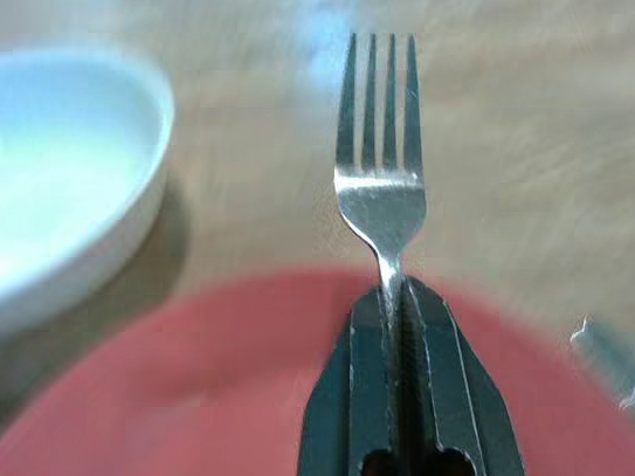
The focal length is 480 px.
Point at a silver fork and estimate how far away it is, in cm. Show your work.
Location: (379, 197)
Edge pixels: (335, 183), (423, 183)
Size in the image = 423 - 335 = 88 px
Real size: about 2.3 cm
Distance = focal length * real size / size in the image = 480 * 2.3 / 88 = 12.5 cm
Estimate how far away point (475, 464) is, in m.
0.06
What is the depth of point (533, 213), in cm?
21.3
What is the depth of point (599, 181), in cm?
22.2
